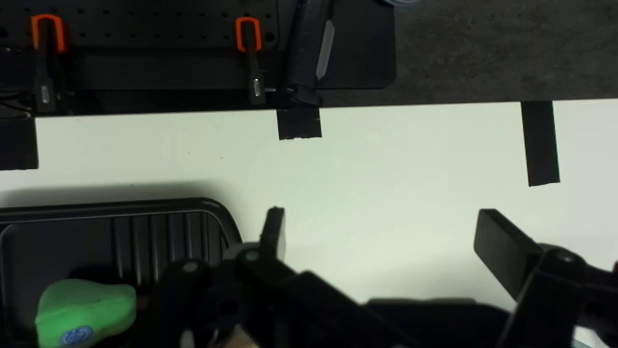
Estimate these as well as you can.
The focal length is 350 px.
**Camera distance of the tray near column 164, row 242? In inches, please.**
About 14.8 in

**In this picture, how far from the camera is pixel column 188, row 82? In inches, please.**
About 16.6 in

**Can you tell how far pixel column 368, row 91 is from the camera? In inches, please.**
About 19.9 in

**From the camera's viewpoint, is pixel column 355, row 21 closer in than pixel column 578, row 267? Yes or no?**
No

**Pixel column 521, row 200 closer than 9 in to the lens? Yes or no?**
No

**Along the viewing direction, how far away is pixel column 506, row 278? In inches, please.**
About 5.3 in

